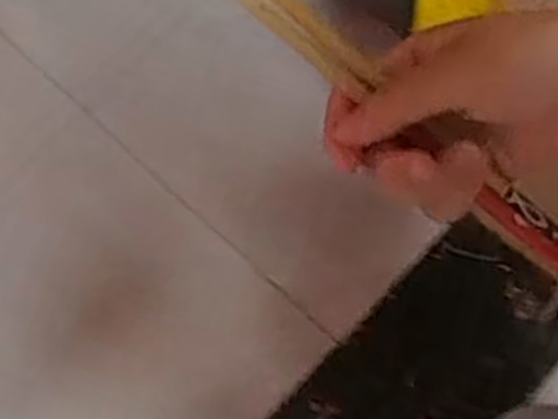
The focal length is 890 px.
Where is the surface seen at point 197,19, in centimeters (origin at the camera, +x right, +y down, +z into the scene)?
(-15.0, -35.1, 163.8)

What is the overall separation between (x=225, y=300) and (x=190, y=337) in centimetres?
8.0

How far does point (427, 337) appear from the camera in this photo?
1332 millimetres

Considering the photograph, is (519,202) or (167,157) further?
(167,157)

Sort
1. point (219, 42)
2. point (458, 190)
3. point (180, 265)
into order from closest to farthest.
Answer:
point (458, 190) < point (180, 265) < point (219, 42)

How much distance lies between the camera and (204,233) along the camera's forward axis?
1468mm

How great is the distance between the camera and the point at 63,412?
1402 mm

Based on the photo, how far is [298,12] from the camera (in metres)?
0.353

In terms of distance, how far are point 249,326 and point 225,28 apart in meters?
0.554

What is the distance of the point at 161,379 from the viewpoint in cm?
141.6

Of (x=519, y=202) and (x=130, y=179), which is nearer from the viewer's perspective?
(x=519, y=202)

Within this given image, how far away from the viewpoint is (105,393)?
1408mm

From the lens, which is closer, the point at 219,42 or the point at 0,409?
the point at 0,409

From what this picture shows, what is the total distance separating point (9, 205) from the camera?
1521mm

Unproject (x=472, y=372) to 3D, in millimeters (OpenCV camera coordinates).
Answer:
(285, 239, 1327)

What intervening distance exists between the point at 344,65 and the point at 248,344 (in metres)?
1.101

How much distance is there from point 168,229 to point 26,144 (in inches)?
12.23

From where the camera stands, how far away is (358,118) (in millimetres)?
344

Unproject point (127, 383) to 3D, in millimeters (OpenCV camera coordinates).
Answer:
(-237, 271, 1411)

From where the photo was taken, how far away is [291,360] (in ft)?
4.605

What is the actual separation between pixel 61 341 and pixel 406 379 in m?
0.551

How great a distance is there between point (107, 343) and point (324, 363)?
354mm

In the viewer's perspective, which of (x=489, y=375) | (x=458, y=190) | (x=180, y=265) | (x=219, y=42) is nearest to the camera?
(x=458, y=190)
